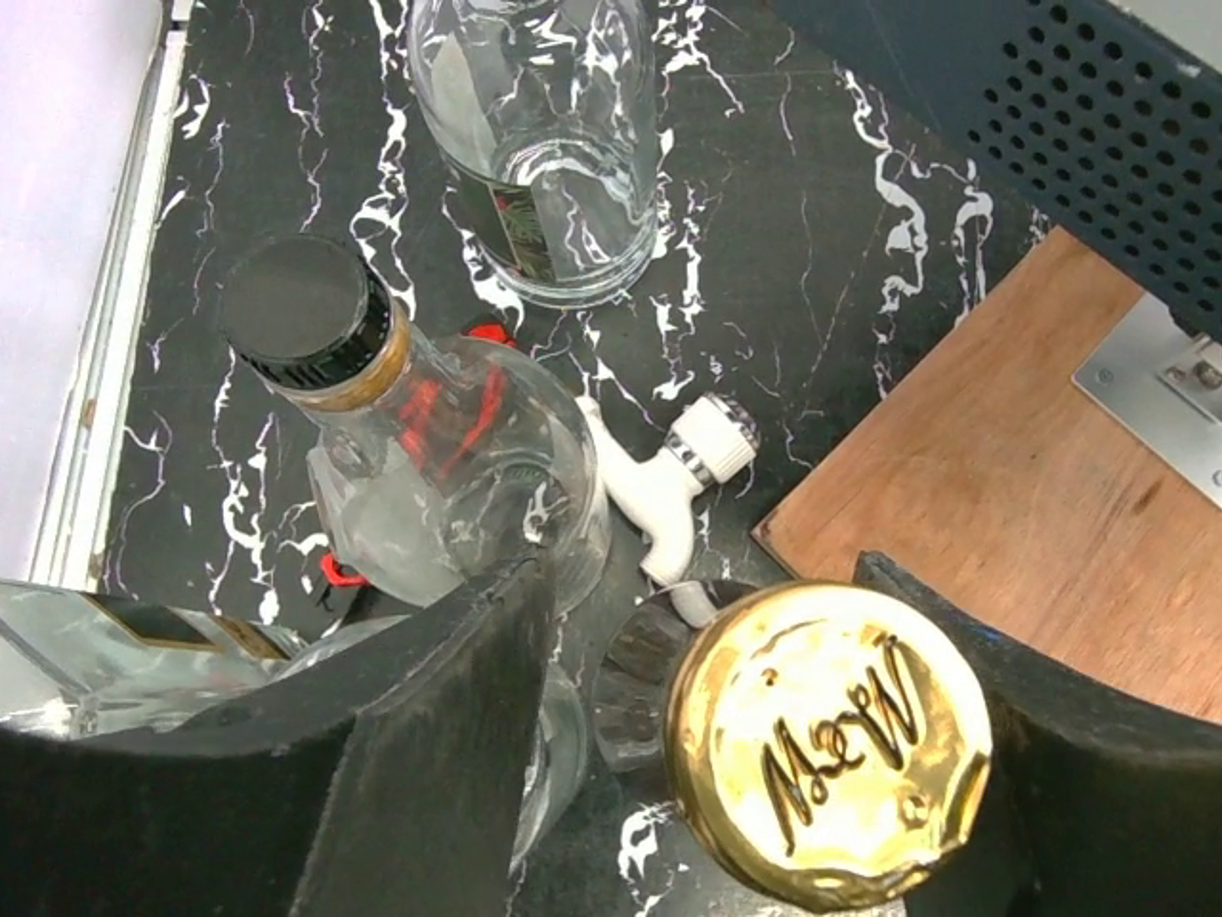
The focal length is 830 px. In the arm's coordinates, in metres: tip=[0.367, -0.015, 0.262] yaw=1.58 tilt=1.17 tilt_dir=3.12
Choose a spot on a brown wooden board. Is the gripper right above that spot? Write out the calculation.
Brown wooden board: at (988, 482)
Where the gripper would land: (671, 653)
Offset right in the picture ≈ 0.152 m
Offset up in the picture ≈ 0.080 m
Picture right, in the arm's axes = (cos(yaw), sin(yaw)) = (cos(1.58), sin(1.58)) = (-0.009, 1.000)
Picture up, in the arm's axes = (-sin(yaw), cos(yaw)) = (-1.000, -0.009)
Move = offset right · picture right + offset up · picture up = 0.152 · (-0.009, 1.000) + 0.080 · (-1.000, -0.009) = (-0.081, 0.151) m
Target = tip + move = (0.367, -0.015) + (-0.081, 0.151) = (0.286, 0.136) m
Length of the move = √((-0.081)² + 0.151²) = 0.171 m
Lined up (within 0.02 m)? 0.171 ≥ 0.02, so no
